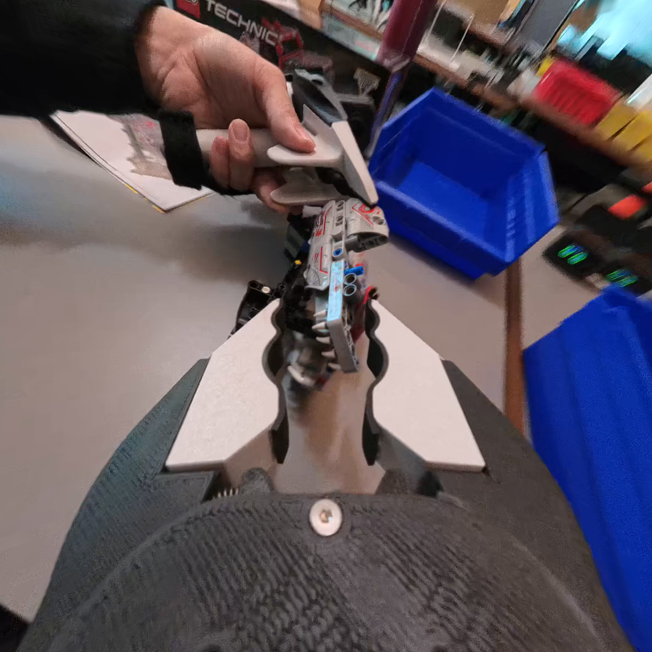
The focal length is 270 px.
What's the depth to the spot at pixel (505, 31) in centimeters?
287.5
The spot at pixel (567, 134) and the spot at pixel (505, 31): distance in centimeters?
279.6
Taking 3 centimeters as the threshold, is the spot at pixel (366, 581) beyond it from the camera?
Yes
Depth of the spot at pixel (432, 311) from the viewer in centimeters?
31.3
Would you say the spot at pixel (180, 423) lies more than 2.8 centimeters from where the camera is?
Yes
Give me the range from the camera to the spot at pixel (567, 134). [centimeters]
128.7
